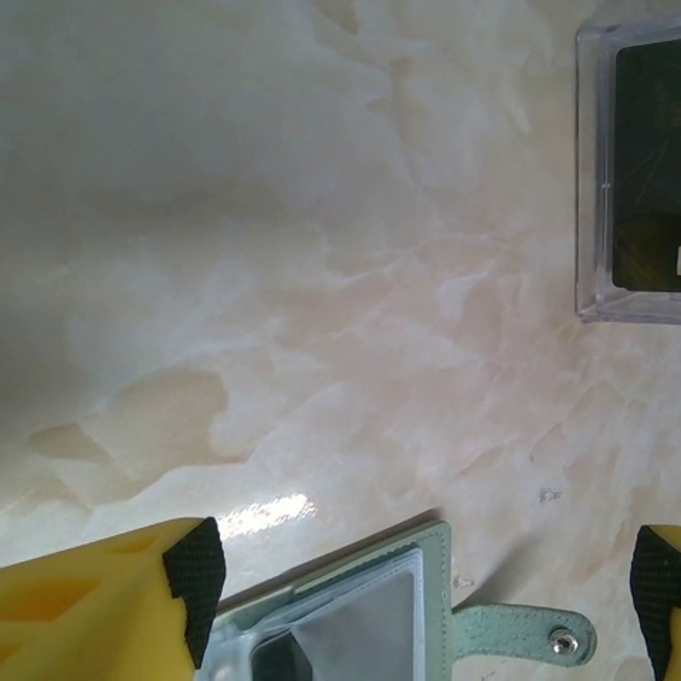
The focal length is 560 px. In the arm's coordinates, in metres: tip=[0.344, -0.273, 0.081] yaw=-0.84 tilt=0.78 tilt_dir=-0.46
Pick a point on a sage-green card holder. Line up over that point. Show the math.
Sage-green card holder: pixel (362, 613)
Spot straight below the gripper: (253, 444)
Gap right in the picture ≈ 0.026 m
Gap up in the picture ≈ -0.056 m
Picture right, in the arm's axes = (cos(yaw), sin(yaw)) = (cos(-0.84), sin(-0.84)) = (0.667, -0.745)
Picture up, in the arm's axes = (-sin(yaw), cos(yaw)) = (0.745, 0.667)
Move = gap right × picture right + gap up × picture up = 0.026 × (0.667, -0.745) + (-0.056) × (0.745, 0.667) = (-0.024, -0.057) m
Target = tip + move = (0.344, -0.273) + (-0.024, -0.057) = (0.320, -0.330) m
Length of the move = √((-0.024)² + (-0.057)²) = 0.062 m
Lined up already (within 0.02 m)? 0.062 ≥ 0.02, so no
